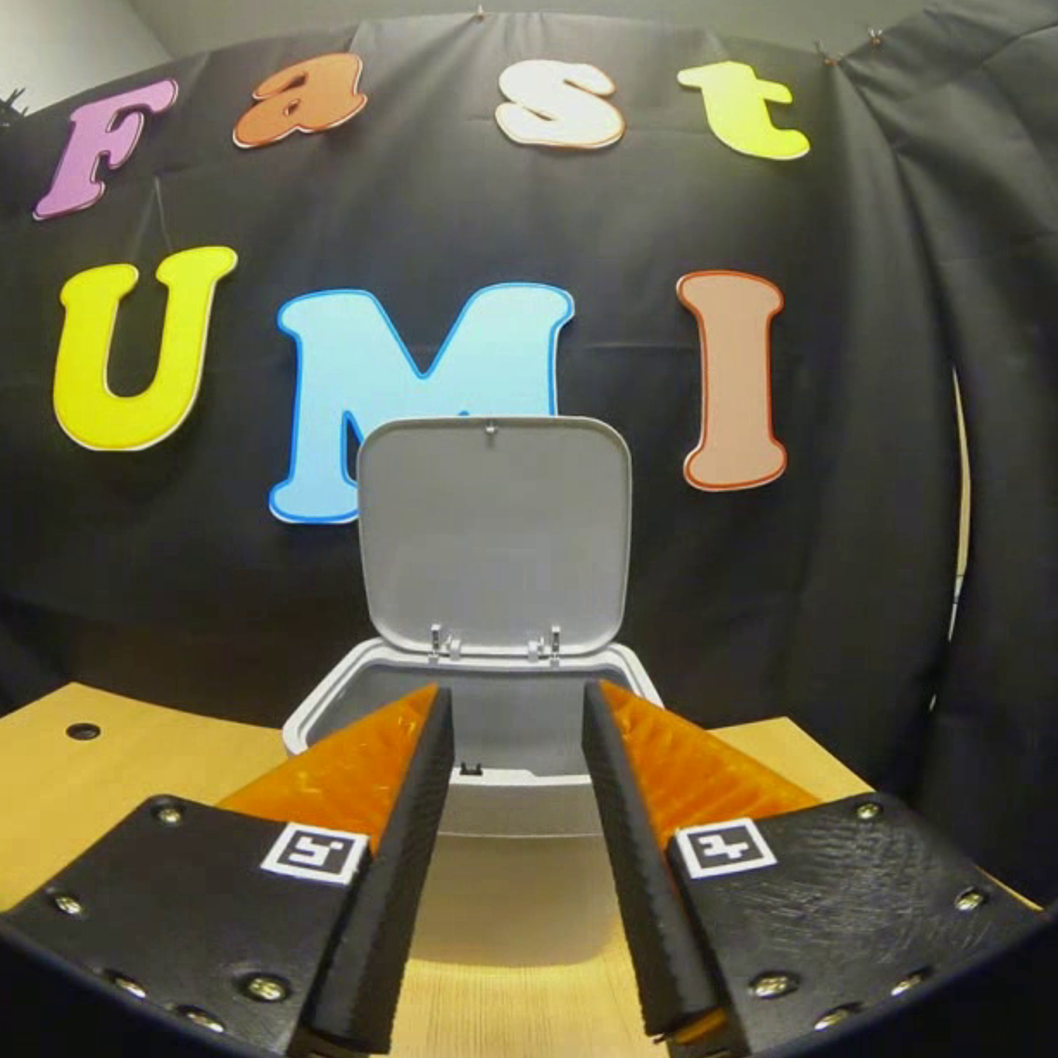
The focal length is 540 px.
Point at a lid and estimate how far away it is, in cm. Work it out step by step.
Location: (489, 492)
Edge pixels: (359, 535), (629, 535)
Size in pixels = 629 - 359 = 270 px
Real size ≈ 19.3 cm
Distance from the camera = focal length * real size / size in pixels = 540 * 19.3 / 270 = 38.6 cm
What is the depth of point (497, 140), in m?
0.64
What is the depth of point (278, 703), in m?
0.61
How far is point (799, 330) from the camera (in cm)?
64.7
